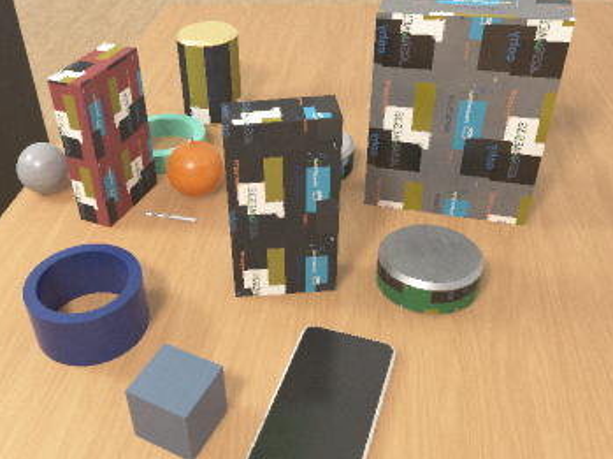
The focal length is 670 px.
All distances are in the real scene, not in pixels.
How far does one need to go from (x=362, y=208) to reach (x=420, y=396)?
0.235 m

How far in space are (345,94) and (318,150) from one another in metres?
0.412

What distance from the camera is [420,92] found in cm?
60.5

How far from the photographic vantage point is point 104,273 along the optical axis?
1.855ft

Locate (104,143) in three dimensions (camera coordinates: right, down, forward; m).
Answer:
(-0.191, -0.082, 0.612)

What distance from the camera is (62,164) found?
2.245 ft

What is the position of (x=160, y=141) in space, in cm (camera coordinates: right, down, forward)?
(-17.7, -10.7, 79.6)

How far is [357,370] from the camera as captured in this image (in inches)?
19.92

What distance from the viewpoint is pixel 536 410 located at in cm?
49.3

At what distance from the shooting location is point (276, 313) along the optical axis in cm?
56.3

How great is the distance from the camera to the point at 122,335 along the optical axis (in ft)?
1.678

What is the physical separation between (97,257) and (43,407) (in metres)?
0.134

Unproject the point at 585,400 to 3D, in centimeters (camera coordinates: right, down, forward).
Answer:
(19.3, 11.9, 50.1)

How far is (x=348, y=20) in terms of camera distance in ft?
3.633

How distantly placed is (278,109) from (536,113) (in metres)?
0.235

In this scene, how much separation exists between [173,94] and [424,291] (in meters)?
0.506

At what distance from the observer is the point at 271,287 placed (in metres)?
0.575

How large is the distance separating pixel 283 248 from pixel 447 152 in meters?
0.189
